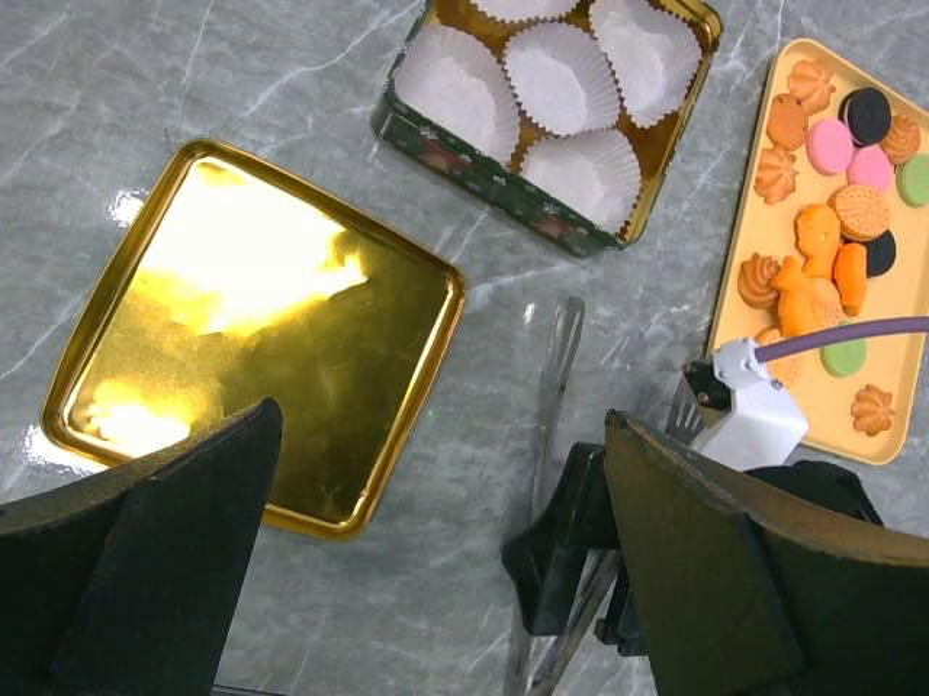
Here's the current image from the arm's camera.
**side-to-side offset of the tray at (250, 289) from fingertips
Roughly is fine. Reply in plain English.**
Measured sideways from the fingers, the position of the tray at (250, 289) is 11 centimetres to the left.

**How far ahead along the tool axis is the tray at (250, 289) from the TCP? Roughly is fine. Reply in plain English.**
For the fingertips to be even with the tray at (250, 289), the arm must advance 14 centimetres.

